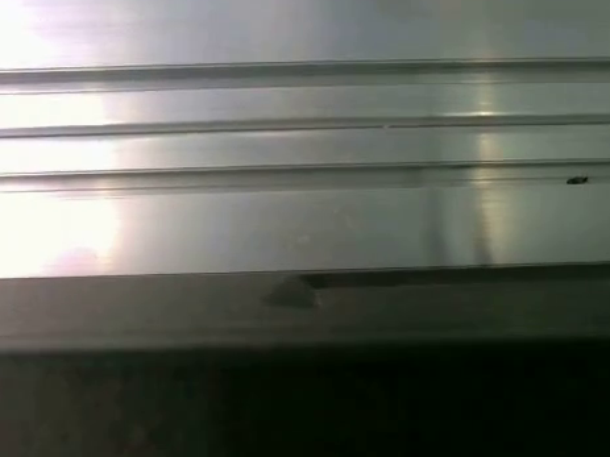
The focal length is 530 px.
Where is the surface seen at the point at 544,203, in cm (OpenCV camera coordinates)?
(10.1, -1.1, 21.9)

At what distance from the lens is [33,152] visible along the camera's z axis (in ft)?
0.686

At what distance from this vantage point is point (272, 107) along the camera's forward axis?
0.687ft

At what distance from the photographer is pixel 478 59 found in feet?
0.676

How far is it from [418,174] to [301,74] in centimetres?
6.3

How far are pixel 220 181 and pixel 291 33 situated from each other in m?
0.065

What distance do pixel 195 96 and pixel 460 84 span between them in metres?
0.106

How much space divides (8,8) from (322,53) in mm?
124

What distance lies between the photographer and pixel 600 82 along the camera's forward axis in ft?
0.689

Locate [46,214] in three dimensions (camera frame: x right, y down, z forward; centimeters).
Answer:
(-10.5, -0.6, 21.4)

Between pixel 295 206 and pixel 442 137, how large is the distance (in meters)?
0.065

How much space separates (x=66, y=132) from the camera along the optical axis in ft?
0.686

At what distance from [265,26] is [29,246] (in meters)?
0.131

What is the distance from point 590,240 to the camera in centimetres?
22.0

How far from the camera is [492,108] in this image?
0.688 feet

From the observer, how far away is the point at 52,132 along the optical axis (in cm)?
20.9

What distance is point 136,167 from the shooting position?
21.0cm

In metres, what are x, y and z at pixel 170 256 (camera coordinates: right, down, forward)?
(-0.055, 0.011, 0.215)
